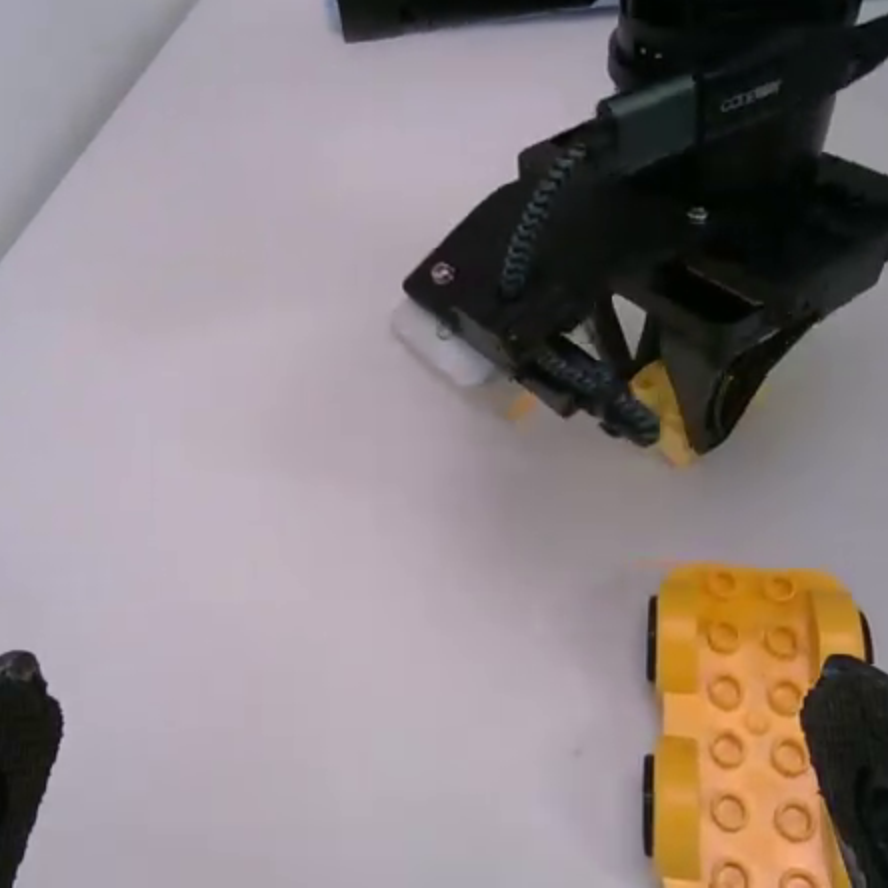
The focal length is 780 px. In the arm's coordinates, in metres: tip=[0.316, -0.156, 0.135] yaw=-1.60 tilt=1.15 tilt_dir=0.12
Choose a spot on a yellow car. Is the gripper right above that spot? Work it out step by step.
Yellow car: pixel (745, 639)
Going straight down, the gripper lands at: (608, 884)
Gap right in the picture ≈ 0.051 m
Gap up in the picture ≈ 0.059 m
Picture right, in the arm's axes = (cos(yaw), sin(yaw)) = (cos(-1.60), sin(-1.60)) = (-0.029, -1.000)
Picture up, in the arm's axes = (-sin(yaw), cos(yaw)) = (1.000, -0.029)
Move = gap right × picture right + gap up × picture up = 0.051 × (-0.029, -1.000) + 0.059 × (1.000, -0.029) = (0.058, -0.053) m
Target = tip + move = (0.316, -0.156) + (0.058, -0.053) = (0.374, -0.209) m
Length of the move = √(0.058² + (-0.053)²) = 0.079 m
Lined up (within 0.02 m)? 0.079 ≥ 0.02, so no
